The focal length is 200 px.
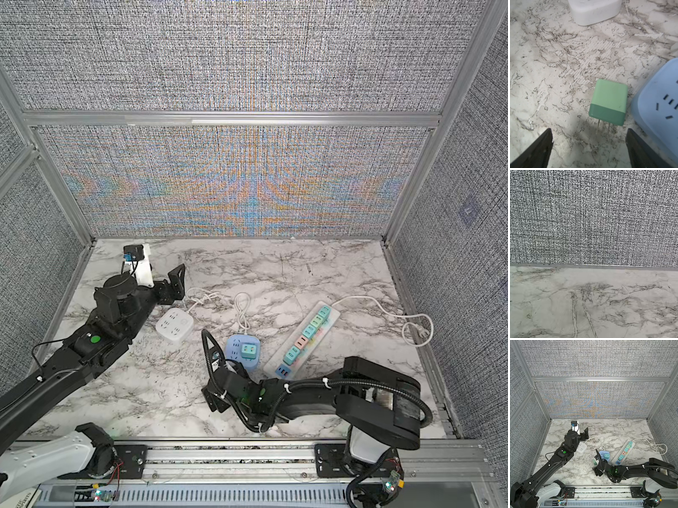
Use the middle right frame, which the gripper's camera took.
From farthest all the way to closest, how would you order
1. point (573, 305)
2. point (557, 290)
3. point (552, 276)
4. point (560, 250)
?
point (560, 250) → point (552, 276) → point (557, 290) → point (573, 305)

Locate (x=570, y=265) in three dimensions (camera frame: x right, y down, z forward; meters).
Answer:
(-0.059, 0.030, 0.572)

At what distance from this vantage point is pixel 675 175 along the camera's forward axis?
44.6cm

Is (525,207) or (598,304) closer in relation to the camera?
(598,304)

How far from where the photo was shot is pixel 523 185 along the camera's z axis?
48.7cm

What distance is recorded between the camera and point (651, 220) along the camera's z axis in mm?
518

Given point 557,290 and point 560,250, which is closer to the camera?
point 557,290

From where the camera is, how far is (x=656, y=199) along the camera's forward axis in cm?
48.4

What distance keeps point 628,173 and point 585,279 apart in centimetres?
26.9

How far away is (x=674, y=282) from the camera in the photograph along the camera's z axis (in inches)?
20.64

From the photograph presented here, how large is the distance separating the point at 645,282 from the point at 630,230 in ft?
0.468

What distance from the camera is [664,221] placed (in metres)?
0.518

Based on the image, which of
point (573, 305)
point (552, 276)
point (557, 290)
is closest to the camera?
point (573, 305)

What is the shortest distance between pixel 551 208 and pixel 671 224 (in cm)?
31.9

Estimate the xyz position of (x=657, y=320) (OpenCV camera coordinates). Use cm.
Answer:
(15.1, 14.6, 43.8)

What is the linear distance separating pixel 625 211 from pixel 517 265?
307 mm

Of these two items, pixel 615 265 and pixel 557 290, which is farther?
pixel 615 265

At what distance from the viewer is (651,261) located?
59.8 centimetres

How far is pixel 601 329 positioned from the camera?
42.6cm

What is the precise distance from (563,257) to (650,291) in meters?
0.264

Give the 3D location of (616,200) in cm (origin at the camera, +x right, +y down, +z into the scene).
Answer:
(6.1, -12.6, 49.4)

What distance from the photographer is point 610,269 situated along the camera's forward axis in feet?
1.830

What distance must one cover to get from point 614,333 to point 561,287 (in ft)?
0.557
